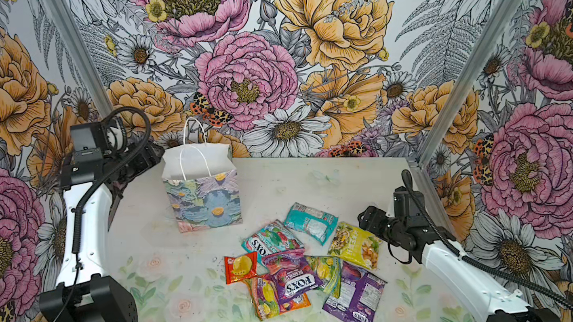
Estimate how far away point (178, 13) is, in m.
0.860
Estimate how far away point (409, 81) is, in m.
1.017
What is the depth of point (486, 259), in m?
0.931
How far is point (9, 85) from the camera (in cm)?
67.9
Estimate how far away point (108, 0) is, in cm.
83.1
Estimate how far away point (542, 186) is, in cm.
74.7
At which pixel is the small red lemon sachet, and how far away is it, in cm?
(241, 268), 93.2 cm
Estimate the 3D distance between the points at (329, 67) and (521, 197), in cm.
64.9
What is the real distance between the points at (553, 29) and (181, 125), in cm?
109.0
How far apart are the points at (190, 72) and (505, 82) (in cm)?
92.4
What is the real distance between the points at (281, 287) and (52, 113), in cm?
77.8
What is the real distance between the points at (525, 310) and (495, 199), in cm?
55.9
